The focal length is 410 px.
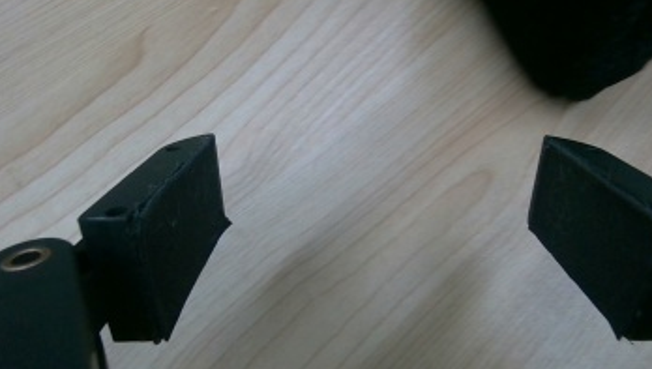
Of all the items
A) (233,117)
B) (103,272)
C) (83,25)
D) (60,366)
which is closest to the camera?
(60,366)

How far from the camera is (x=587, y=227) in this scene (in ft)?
0.260

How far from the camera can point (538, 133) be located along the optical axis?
0.134 meters

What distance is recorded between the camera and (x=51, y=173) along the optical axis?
0.141 metres

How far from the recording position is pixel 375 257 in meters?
0.122

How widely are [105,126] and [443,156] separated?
0.385 feet

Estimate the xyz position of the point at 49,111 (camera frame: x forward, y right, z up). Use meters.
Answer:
(0.151, -0.098, 0.026)

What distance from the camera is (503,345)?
11.0cm

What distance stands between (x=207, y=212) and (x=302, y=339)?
0.046 meters

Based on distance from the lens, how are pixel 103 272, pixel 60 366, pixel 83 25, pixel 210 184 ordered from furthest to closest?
pixel 83 25 > pixel 210 184 > pixel 103 272 > pixel 60 366

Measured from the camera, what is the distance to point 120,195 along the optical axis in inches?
3.02

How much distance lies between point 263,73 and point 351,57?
33mm

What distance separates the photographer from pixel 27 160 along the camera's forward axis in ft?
0.471

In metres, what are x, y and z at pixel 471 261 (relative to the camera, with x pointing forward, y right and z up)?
(0.120, 0.044, -0.023)

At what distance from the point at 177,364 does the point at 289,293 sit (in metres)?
0.036

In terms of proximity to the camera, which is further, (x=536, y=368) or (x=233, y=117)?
(x=233, y=117)

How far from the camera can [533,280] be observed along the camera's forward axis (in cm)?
11.6

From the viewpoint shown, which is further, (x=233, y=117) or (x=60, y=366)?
(x=233, y=117)

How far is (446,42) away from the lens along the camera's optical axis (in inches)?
5.97

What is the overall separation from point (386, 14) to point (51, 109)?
12.9cm

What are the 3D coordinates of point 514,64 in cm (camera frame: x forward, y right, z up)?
(14.6, 7.0, 4.5)

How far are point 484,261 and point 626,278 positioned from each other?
5.1cm
